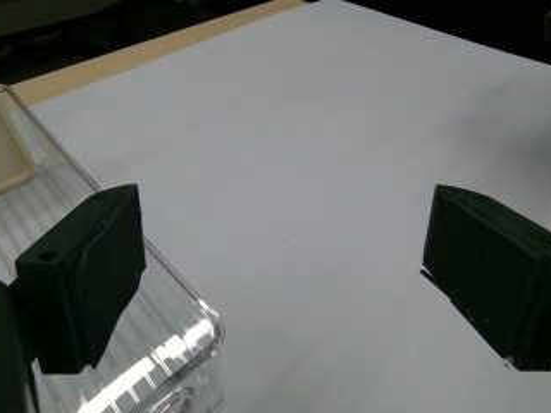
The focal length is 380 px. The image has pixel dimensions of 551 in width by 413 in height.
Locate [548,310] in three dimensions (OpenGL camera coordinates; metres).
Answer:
(0.050, -0.019, -0.070)

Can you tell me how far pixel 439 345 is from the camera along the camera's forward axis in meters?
0.225

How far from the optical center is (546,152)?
36.9 cm

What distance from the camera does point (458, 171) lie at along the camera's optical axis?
1.115 feet

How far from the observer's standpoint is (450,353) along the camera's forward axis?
22.2 centimetres

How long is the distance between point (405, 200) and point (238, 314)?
0.548 feet

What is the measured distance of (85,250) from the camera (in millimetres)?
71

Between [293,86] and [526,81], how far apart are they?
0.958 feet

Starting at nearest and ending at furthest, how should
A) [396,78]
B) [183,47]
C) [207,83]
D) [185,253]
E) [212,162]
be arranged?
[185,253]
[212,162]
[207,83]
[396,78]
[183,47]

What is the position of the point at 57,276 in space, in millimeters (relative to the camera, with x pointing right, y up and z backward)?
(-39, -12, -64)

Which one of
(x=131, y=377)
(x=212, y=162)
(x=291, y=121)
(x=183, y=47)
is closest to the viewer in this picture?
(x=131, y=377)

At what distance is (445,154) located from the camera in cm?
35.6

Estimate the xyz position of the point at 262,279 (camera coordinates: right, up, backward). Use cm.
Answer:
(-0.9, -4.8, -24.7)

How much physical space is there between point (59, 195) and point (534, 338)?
1.012 ft

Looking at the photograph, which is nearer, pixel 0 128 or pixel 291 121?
pixel 0 128

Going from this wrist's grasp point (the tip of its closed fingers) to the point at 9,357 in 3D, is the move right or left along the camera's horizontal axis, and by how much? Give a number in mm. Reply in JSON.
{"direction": "left", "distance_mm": 44}

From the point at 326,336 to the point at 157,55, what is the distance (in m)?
0.442

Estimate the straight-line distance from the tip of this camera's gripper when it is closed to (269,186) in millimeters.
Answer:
199

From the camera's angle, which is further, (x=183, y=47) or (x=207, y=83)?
(x=183, y=47)

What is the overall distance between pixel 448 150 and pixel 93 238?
0.355 m

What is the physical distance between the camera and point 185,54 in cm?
46.4

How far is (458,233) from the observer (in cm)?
8.8

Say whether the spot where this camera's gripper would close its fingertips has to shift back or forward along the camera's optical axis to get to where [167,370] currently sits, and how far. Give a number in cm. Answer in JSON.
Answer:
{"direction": "forward", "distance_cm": 9.0}

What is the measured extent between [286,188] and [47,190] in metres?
0.192

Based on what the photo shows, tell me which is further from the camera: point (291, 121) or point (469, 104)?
point (469, 104)

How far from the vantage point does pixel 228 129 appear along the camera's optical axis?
1.182 feet

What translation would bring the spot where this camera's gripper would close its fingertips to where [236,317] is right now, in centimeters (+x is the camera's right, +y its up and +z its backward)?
(-2.9, -6.6, -11.5)
